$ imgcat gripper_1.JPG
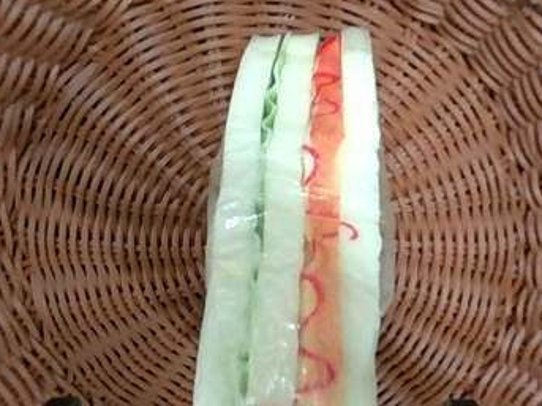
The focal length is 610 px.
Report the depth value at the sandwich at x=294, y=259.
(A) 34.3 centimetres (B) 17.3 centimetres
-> B
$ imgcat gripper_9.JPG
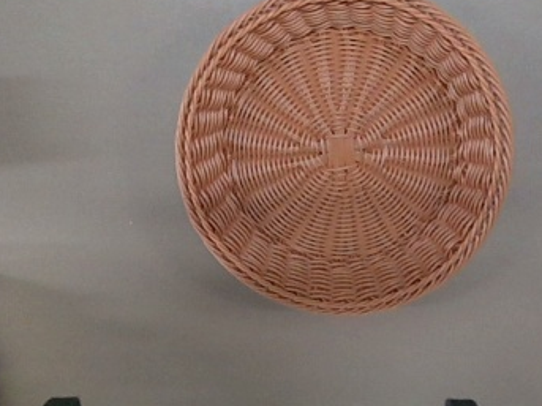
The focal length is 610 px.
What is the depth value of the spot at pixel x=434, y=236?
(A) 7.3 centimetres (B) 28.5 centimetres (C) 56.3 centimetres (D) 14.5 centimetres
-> C
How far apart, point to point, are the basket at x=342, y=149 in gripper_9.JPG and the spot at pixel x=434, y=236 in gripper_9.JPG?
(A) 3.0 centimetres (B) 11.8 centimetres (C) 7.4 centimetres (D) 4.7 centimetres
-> B
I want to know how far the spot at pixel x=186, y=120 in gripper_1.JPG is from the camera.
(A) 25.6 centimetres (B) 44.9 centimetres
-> A
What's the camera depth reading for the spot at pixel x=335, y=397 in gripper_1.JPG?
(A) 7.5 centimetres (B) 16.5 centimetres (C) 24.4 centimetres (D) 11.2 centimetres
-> B
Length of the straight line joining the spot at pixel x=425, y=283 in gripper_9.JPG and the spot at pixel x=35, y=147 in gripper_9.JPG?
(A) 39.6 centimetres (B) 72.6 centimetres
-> A
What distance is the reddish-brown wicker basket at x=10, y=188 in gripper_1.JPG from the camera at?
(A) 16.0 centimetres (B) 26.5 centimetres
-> B
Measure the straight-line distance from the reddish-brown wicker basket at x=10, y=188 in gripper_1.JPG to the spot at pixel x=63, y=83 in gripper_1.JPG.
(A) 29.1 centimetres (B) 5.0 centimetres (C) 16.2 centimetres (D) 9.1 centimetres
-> B
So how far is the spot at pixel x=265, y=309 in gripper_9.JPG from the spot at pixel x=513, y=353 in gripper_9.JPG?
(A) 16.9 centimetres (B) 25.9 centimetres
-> B
